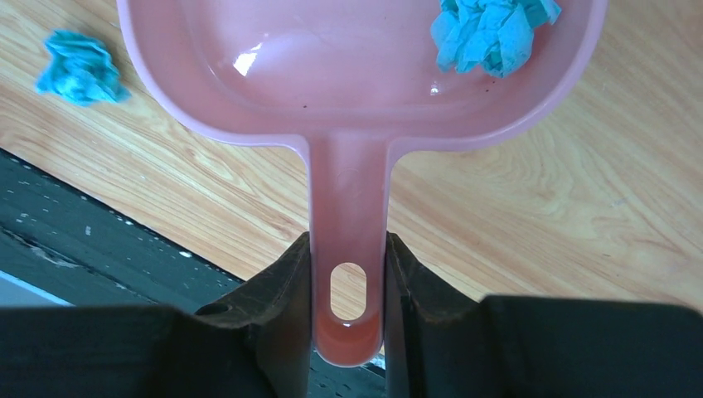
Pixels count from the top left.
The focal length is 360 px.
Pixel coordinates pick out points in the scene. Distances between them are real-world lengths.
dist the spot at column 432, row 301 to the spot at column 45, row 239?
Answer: 0.299 m.
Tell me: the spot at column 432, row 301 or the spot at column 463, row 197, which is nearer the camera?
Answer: The spot at column 432, row 301.
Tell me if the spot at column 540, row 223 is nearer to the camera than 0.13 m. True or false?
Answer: False.
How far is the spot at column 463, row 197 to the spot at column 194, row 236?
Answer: 0.174 m.
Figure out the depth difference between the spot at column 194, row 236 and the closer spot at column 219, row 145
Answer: 0.040 m.
